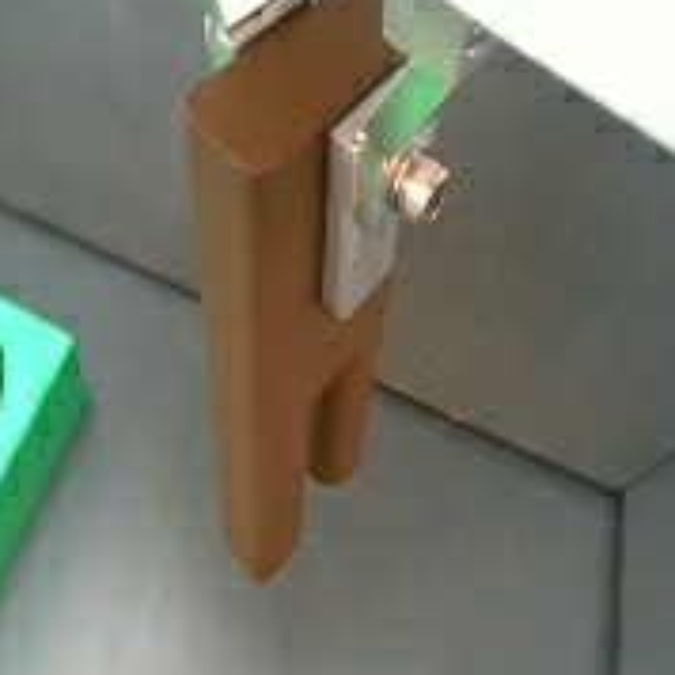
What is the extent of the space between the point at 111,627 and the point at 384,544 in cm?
15.6

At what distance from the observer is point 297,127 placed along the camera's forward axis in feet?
0.406

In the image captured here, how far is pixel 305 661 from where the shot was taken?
313 mm

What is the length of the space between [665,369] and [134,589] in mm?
320

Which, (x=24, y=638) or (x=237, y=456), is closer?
(x=237, y=456)

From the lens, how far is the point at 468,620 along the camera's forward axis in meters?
0.339

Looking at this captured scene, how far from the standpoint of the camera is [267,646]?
1.026ft

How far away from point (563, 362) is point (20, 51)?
384 millimetres

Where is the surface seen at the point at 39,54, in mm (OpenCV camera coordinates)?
(-200, -143, 380)

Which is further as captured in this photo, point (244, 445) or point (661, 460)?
point (661, 460)

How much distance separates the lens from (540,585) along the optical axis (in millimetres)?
355

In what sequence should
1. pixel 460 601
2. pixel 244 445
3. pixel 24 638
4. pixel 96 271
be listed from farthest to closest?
pixel 96 271, pixel 460 601, pixel 24 638, pixel 244 445

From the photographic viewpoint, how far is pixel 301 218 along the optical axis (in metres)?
0.133

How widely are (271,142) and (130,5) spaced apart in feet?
0.996

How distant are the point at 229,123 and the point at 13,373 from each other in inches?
9.31

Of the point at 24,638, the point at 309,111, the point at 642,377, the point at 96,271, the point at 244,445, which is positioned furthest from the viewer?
the point at 96,271

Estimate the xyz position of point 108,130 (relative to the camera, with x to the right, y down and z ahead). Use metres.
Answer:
(-0.154, -0.104, 0.383)

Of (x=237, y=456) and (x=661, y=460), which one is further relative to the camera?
(x=661, y=460)

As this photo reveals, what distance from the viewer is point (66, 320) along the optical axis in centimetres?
37.6

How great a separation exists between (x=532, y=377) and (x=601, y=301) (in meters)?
0.051

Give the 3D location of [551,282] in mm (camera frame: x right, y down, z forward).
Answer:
(127, -24, 365)

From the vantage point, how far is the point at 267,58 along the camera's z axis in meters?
0.134

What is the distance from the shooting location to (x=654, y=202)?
0.351 metres
